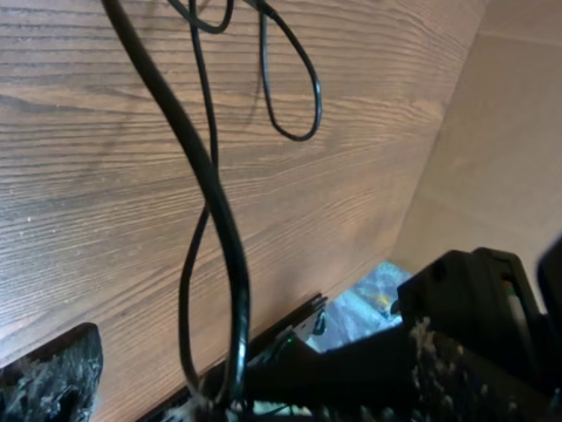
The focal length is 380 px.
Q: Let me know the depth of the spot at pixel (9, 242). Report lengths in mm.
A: 232 mm
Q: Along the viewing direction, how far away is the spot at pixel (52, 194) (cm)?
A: 24 cm
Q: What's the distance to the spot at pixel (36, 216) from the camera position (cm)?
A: 24 cm
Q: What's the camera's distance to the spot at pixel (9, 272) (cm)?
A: 24 cm
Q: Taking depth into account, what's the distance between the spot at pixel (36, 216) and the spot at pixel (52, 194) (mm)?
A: 17 mm
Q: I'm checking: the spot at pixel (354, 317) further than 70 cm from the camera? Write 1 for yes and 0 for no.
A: 1
